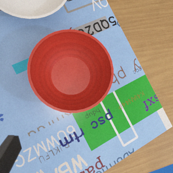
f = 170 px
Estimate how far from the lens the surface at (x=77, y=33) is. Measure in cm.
about 21.8 centimetres
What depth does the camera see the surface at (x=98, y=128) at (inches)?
about 9.5 inches
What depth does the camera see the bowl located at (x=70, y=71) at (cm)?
about 24.3 centimetres
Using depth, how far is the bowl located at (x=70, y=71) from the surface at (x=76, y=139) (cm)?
about 9.4 centimetres
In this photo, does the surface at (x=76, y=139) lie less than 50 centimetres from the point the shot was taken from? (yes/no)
yes
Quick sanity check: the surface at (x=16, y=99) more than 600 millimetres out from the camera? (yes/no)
no
